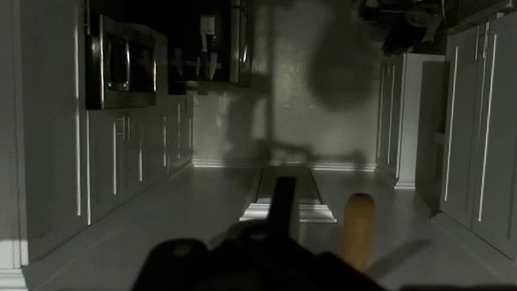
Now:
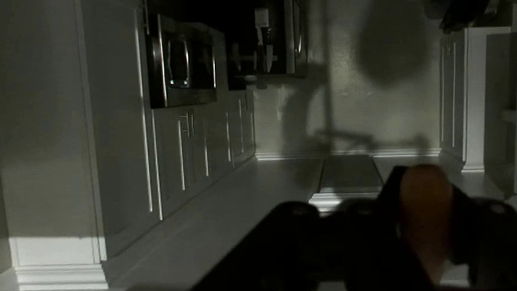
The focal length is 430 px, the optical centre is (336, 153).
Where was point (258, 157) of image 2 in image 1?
[194, 163]
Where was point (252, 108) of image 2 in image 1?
[191, 113]
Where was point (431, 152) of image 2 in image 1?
[367, 167]
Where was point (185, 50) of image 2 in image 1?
[127, 52]
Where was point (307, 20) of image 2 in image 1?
[253, 30]
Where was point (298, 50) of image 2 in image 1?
[242, 60]
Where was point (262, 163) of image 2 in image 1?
[198, 170]
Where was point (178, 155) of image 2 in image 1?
[111, 158]
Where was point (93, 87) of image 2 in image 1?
[26, 84]
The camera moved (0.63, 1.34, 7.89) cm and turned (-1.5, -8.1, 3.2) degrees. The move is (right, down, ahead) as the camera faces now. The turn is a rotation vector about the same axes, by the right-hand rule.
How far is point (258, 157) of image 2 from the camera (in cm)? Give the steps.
In image 1: (194, 163)
Lens distortion: small
Corrected for the turn = (194, 163) rotated by (1.5, 8.1, -3.2) degrees = (259, 158)
Shift in x = 259 - 258 = 1 px, too small to triangulate
Depth ≈ 421.6 cm
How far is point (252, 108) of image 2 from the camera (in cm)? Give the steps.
In image 1: (191, 113)
Lens distortion: small
Corrected for the turn = (191, 113) rotated by (1.5, 8.1, -3.2) degrees = (254, 110)
Shift in x = 254 - 252 = 2 px, too small to triangulate
Depth ≈ 403.1 cm
